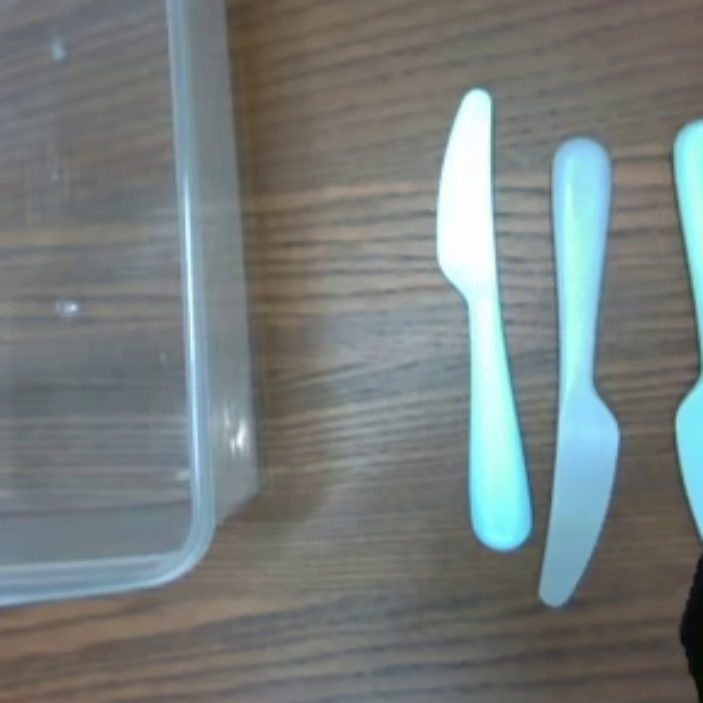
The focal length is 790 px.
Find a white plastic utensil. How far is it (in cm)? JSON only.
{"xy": [465, 208], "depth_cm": 31.3}
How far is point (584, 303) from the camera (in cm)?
29.9
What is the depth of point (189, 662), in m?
0.32
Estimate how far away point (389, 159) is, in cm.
32.3
